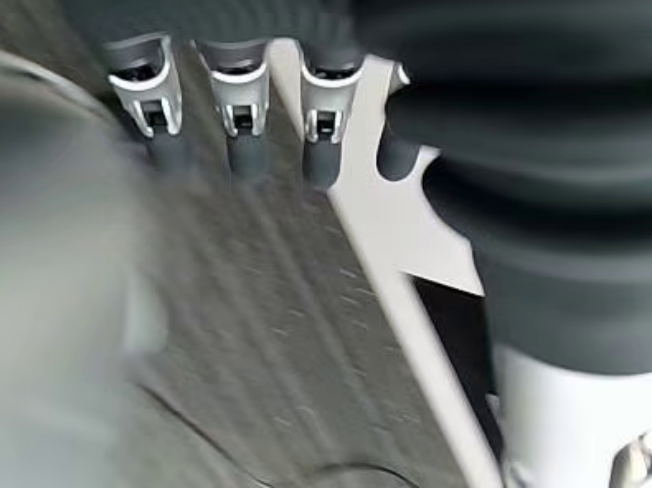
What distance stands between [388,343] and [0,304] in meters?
0.74

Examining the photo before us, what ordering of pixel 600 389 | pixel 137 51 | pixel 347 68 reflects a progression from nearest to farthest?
pixel 600 389 < pixel 137 51 < pixel 347 68

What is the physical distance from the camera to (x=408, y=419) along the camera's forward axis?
88.8 centimetres

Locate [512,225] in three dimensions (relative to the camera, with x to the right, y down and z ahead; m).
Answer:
(0.022, -0.002, 0.060)

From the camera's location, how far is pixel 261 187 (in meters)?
0.71

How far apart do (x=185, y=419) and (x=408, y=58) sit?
0.76 m

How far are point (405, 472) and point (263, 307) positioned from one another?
42.9 cm

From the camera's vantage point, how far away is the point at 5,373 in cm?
14.0

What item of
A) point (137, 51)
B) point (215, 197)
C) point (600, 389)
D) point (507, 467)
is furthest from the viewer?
point (215, 197)

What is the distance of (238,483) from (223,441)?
0.274 feet

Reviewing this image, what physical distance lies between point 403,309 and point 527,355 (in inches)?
26.47

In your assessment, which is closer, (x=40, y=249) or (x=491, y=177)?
(x=491, y=177)

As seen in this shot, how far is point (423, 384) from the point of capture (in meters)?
0.84

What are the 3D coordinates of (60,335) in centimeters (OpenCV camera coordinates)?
(-8.4, 2.9, 16.0)

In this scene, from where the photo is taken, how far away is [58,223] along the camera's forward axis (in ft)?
0.55

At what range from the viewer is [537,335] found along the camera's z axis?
0.06m

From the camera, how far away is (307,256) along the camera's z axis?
0.76m

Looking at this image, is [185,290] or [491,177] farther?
[185,290]

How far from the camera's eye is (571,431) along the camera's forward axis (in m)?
0.07

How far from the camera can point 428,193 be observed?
0.07 metres

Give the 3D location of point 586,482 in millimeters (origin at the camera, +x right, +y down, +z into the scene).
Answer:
(36, 33, 69)

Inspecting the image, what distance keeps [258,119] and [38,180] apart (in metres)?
0.07

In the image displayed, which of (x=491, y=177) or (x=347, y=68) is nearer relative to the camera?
(x=491, y=177)
